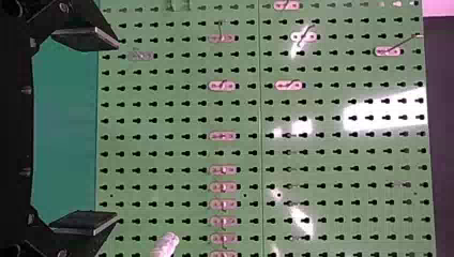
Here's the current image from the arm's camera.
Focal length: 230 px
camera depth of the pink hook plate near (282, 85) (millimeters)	692
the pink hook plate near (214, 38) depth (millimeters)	707
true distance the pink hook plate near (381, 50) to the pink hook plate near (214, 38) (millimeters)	507
